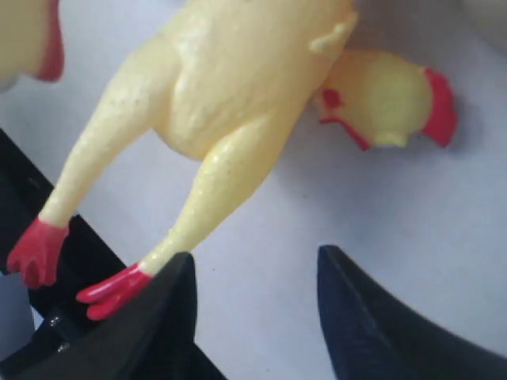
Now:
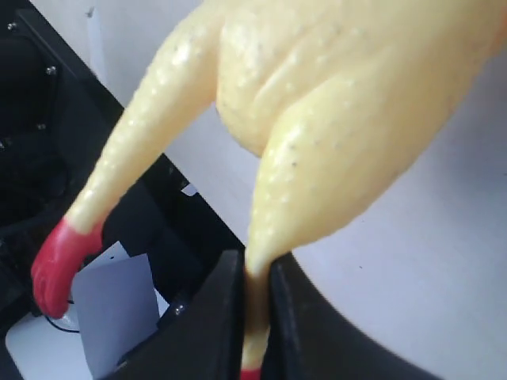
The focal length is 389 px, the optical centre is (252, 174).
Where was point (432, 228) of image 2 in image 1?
[260, 235]
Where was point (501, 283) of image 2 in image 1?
[304, 273]
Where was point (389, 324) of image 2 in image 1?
[234, 315]
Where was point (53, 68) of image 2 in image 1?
out of view
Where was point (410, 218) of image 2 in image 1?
[245, 228]
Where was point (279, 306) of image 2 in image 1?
on the gripper
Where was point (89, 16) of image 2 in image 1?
out of view
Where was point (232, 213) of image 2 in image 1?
[107, 230]
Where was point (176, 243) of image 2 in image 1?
hidden
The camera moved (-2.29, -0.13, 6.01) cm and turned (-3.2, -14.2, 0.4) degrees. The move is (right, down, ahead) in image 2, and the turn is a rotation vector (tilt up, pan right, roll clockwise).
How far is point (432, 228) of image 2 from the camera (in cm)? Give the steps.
Match in image 1: (260, 235)
Lens distortion: small
Without the rotation = (260, 235) rotated by (3.2, 14.2, -0.4) degrees = (359, 214)
Shift in x = 359 - 432 = -73 px
Pixels from centre = 359 - 252 = 107 px
Depth = (focal length × move right - pixels from centre × move ahead) / shift = (389 × (-2.29) - 107 × 6.01) / (-73) = (-890.81 - 643.07) / (-73) = -1533.88 / (-73) = 21.0 cm
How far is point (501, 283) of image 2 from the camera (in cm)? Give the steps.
Match in image 1: (304, 273)
Lens distortion: small
Without the rotation = (304, 273) rotated by (3.2, 14.2, -0.4) degrees = (407, 255)
Shift in x = 407 - 501 = -94 px
Pixels from centre = 407 - 252 = 155 px
Depth = (focal length × move right - pixels from centre × move ahead) / shift = (389 × (-2.29) - 155 × 6.01) / (-94) = (-890.81 - 931.55) / (-94) = -1822.36 / (-94) = 19.4 cm
